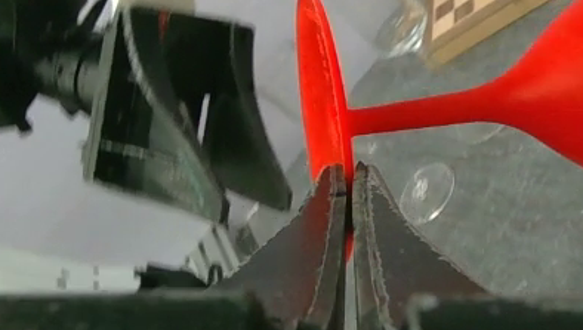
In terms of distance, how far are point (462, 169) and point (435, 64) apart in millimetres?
186

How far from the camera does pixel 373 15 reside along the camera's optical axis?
56.3cm

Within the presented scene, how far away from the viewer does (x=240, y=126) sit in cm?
38.3

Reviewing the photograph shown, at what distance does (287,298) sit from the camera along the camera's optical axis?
7.6 centimetres

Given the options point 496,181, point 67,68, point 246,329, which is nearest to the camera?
point 246,329

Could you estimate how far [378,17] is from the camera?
1.848 feet

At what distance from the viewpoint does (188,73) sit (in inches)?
15.27

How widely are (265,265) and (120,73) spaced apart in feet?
0.92

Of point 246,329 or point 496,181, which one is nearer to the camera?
point 246,329

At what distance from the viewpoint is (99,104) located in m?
0.35

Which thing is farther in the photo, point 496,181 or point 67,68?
point 496,181

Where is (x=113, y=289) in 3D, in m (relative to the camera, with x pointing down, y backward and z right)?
(0.115, -0.635, -0.165)

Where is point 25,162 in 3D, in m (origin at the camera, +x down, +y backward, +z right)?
(-0.006, -0.867, -0.340)

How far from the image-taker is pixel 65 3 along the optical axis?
40.2 centimetres

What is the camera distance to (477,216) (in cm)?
55.7

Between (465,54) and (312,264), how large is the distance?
678 millimetres

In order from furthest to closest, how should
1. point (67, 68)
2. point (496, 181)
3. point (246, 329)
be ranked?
point (496, 181) > point (67, 68) > point (246, 329)

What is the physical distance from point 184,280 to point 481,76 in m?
0.37

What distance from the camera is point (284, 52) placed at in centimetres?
91.8

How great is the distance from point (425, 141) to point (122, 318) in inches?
26.30

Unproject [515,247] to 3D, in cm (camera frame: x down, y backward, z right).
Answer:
(6.6, -50.5, 18.1)
